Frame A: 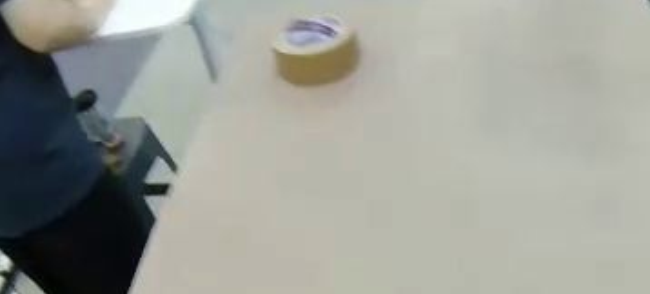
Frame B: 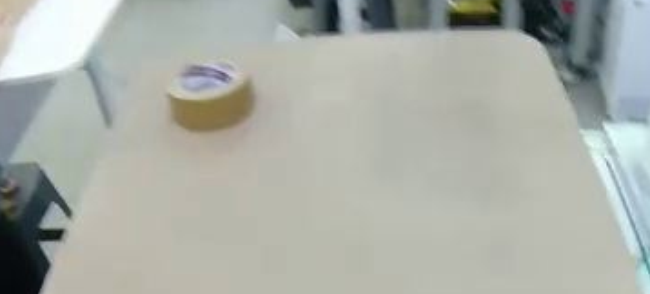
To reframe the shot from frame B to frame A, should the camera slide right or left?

left

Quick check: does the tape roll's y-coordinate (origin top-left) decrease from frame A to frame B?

no

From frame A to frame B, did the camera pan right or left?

right

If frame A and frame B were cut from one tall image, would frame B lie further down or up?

up

